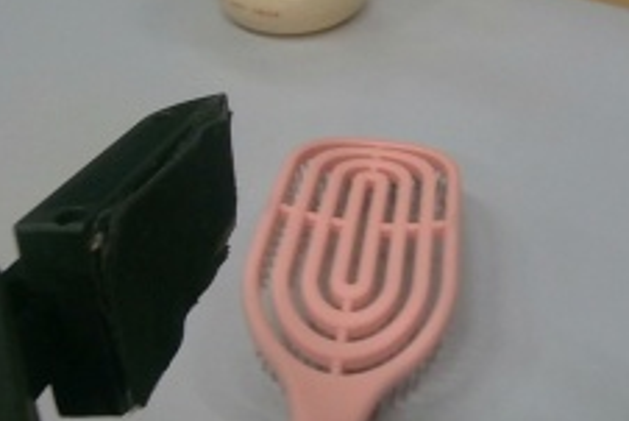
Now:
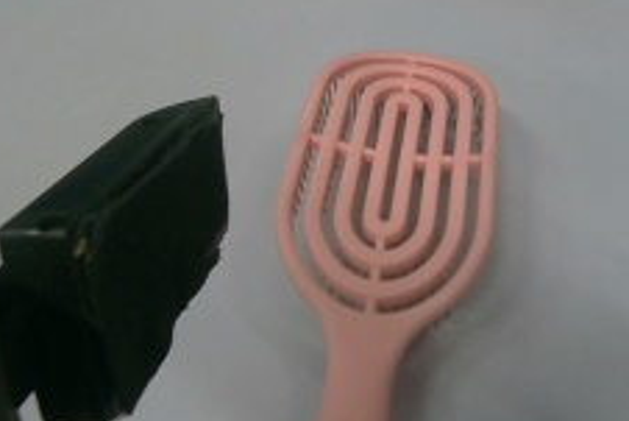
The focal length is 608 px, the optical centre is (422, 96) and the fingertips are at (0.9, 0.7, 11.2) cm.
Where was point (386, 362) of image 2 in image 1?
out of view
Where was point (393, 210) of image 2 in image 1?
[360, 274]
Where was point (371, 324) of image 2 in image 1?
[337, 385]
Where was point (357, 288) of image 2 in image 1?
[323, 350]
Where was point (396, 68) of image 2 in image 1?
[364, 151]
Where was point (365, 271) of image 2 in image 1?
[332, 333]
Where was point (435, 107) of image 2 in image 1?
[401, 182]
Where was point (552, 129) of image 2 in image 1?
[515, 210]
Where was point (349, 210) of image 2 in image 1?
[317, 275]
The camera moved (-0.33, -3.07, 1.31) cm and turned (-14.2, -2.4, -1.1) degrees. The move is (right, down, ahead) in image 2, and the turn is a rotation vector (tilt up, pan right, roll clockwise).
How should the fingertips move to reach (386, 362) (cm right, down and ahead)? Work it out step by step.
Same point in image 1: out of view, so can't triangulate
Depth by eye ≈ 17.9 cm
Right of the camera = (x − centre x) × depth ÷ focal length = (386 − 422) × 17.9 ÷ 608 = -1.1 cm
Down from the camera = (y − centre y) × depth ÷ focal length = (362 − 96) × 17.9 ÷ 608 = 7.8 cm
From the fingertips = (right, down, depth) − fingertips = (-1.1, 7.8, 17.9) − (0.9, 0.7, 11.2) = (-2.0, 7.1, 6.7) cm
Would closing now pinch that exact spot? no
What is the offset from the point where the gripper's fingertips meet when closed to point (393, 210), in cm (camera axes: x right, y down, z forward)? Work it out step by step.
Same point in image 1: (360, 274)
Lens distortion: small
Without the rotation = (360, 274) rotated by (14.2, 2.4, 1.1) degrees = (386, 117)
Parallax in y = 117 − 210 = -93 px
Pixels from centre = 117 − 96 = 21 px
Depth = (focal length × move down − pixels from centre × move ahead) ÷ parallax = (608 × (-3.07) − 21 × 1.31) ÷ (-93) = (-1866.56 − 27.51) ÷ (-93) = -1894.07 ÷ (-93) = 20.4 cm
Right of the camera = (x − centre x) × depth ÷ focal length = (393 − 422) × 20.4 ÷ 608 = -1.0 cm
Down from the camera = (y − centre y) × depth ÷ focal length = (210 − 96) × 20.4 ÷ 608 = 3.8 cm
From the fingertips = (right, down, depth) − fingertips = (-1.0, 3.8, 20.4) − (0.9, 0.7, 11.2) = (-1.9, 3.1, 9.2) cm
Would closing now pinch that exact spot? no
